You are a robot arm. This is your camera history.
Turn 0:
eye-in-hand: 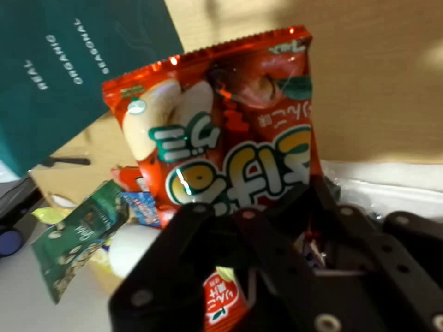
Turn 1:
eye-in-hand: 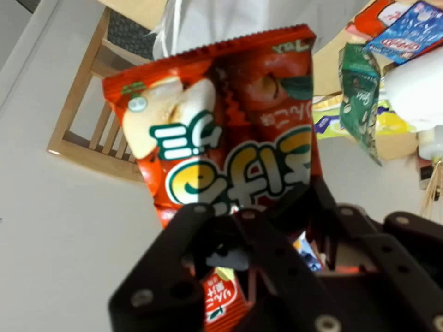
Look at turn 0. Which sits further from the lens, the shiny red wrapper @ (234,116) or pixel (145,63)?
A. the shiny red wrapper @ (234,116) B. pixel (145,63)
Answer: B. pixel (145,63)
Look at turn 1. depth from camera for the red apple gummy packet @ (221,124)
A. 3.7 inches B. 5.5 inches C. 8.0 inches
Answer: B. 5.5 inches
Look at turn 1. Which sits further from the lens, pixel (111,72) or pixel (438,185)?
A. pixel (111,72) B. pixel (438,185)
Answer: A. pixel (111,72)
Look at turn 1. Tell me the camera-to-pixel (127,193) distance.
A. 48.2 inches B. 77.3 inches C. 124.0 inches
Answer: A. 48.2 inches
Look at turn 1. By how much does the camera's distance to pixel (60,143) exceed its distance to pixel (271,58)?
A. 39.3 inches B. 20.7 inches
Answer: A. 39.3 inches
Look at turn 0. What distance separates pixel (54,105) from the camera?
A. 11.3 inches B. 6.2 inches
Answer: A. 11.3 inches
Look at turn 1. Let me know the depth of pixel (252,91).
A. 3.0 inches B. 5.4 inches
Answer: B. 5.4 inches
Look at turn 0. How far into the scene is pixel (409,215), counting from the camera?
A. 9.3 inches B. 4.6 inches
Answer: B. 4.6 inches
